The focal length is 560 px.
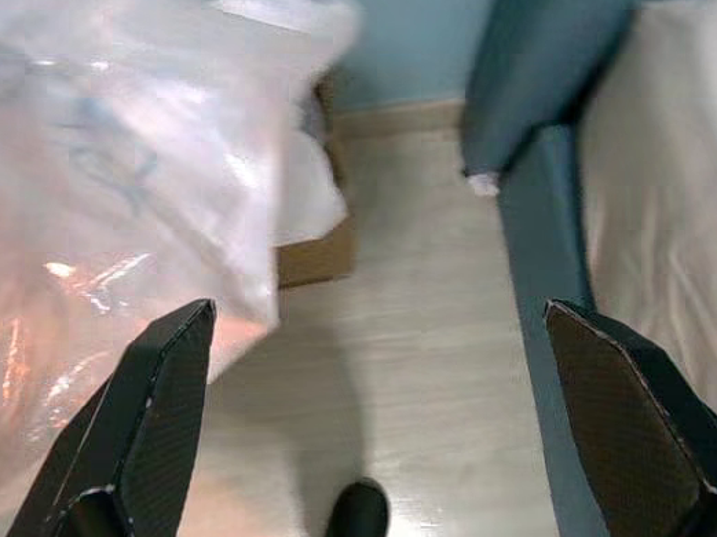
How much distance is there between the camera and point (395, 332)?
724 millimetres

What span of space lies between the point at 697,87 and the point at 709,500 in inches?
15.28

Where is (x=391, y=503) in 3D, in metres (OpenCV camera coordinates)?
(0.038, 0.275, 0.667)

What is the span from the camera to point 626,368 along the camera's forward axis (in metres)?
0.086

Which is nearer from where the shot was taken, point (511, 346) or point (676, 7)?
point (676, 7)

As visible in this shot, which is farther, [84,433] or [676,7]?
[676,7]

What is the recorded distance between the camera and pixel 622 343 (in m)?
0.090

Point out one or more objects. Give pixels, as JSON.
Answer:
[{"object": "brown cardboard box", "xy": [310, 256]}]

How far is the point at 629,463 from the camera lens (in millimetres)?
85

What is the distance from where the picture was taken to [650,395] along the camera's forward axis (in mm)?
81

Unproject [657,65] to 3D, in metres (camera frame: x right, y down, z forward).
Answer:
(0.216, -0.147, 0.407)

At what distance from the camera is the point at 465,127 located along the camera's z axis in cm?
75.6

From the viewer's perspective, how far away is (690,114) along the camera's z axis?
1.246ft

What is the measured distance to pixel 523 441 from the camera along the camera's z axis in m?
0.682

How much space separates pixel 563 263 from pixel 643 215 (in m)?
0.151

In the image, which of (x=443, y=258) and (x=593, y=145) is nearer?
(x=593, y=145)

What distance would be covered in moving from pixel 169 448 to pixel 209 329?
30mm
